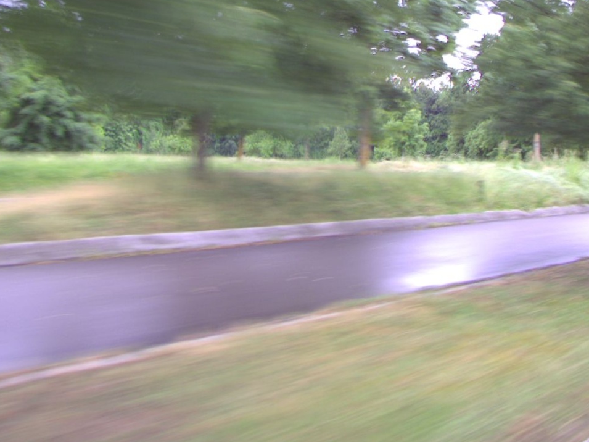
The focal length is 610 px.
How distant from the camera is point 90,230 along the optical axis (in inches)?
323

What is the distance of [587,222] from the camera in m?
14.5

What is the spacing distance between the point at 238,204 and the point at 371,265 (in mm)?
3253

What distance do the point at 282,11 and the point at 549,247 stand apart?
887cm

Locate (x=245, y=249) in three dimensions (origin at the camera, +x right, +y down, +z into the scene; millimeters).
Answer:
(-701, 388, 8776)

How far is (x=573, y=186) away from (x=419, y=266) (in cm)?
1262

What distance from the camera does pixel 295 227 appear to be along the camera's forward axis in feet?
34.0

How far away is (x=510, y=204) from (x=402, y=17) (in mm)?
13688

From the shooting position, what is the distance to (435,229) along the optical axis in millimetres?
11994

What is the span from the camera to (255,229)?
980 cm

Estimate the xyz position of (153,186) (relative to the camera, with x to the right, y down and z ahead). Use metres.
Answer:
(-2.35, -0.56, 10.18)

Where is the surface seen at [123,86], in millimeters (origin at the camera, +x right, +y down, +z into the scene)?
(-477, -362, 1679)

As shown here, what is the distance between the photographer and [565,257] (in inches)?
360

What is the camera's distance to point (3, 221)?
769 cm

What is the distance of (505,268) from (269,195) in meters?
4.59

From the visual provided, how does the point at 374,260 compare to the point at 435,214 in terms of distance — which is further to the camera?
the point at 435,214

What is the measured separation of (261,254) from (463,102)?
11.9 ft

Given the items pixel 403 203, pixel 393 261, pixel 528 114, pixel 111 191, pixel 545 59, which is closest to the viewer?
pixel 545 59

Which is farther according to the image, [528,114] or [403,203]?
[403,203]

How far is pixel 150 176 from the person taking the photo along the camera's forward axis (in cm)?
1081

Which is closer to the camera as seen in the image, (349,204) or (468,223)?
(349,204)

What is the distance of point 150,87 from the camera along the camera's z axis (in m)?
1.60

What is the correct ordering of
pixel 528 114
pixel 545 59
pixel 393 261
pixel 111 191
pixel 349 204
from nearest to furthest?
pixel 545 59
pixel 528 114
pixel 393 261
pixel 111 191
pixel 349 204
